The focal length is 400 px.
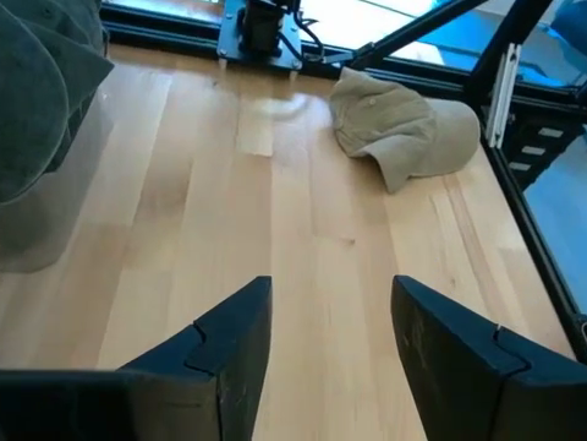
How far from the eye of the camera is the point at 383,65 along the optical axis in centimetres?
65.5

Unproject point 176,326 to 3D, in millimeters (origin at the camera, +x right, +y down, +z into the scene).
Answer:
(-103, 93, 348)

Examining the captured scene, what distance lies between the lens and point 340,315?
387 mm

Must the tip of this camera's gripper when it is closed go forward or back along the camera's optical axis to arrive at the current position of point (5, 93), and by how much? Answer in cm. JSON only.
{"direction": "forward", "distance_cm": 12.6}

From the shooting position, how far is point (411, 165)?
0.510 meters

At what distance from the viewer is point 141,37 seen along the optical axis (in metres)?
0.570

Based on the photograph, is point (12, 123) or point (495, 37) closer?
point (12, 123)

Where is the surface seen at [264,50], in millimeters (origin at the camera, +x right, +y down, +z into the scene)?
(-43, -253, 592)

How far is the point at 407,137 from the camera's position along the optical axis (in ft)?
1.674

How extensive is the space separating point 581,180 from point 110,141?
2.273m

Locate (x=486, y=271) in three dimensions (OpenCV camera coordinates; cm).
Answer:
(22.6, 6.0, 46.0)

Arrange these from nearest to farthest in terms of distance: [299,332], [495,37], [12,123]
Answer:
[12,123] → [299,332] → [495,37]

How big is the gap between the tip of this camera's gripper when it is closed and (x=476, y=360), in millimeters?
50

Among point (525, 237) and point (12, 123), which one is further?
point (525, 237)

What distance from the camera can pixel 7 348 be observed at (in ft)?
1.019

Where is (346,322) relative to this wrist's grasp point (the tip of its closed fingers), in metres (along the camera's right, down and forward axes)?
(0.040, 0.079, 0.275)

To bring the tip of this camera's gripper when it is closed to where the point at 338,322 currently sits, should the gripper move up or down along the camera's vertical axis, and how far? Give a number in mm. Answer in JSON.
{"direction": "down", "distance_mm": 79}

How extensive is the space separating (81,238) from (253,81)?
333 millimetres

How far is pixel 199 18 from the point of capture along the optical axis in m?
0.624

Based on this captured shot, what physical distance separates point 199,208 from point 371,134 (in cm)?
25.0

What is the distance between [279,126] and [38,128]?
1.023 ft

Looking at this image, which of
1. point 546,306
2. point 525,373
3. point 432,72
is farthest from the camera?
point 432,72

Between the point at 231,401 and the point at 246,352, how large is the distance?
10 millimetres

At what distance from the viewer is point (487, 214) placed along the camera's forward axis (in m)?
0.518

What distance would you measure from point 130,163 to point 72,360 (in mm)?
219

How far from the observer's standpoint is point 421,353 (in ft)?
0.278

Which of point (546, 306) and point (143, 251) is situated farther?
point (546, 306)
